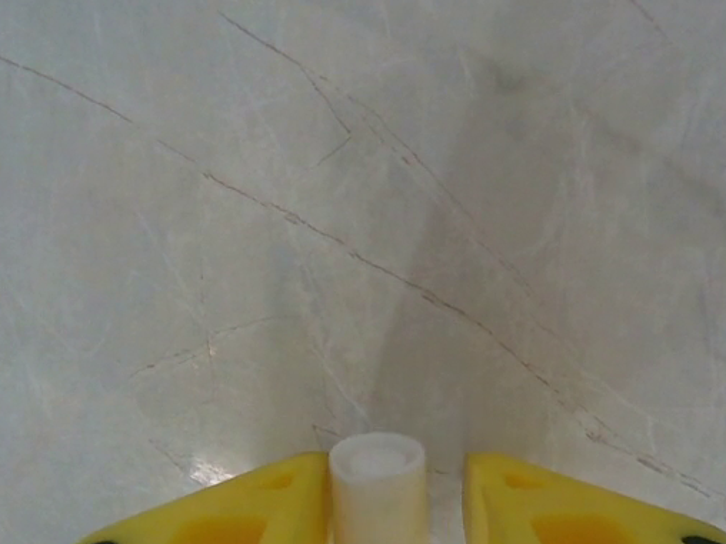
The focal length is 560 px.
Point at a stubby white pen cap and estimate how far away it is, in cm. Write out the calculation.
Position in the image: (378, 497)
Opposite edges: (332, 523), (428, 520)
Span in pixels = √((428 - 332)² + (523 - 520)²) = 96 px
True span ≈ 1.4 cm
Distance = focal length · true span / span in pixels = 560 · 1.4 / 96 = 8.2 cm
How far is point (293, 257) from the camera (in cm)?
8.9
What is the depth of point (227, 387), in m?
0.10
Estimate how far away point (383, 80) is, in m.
0.08
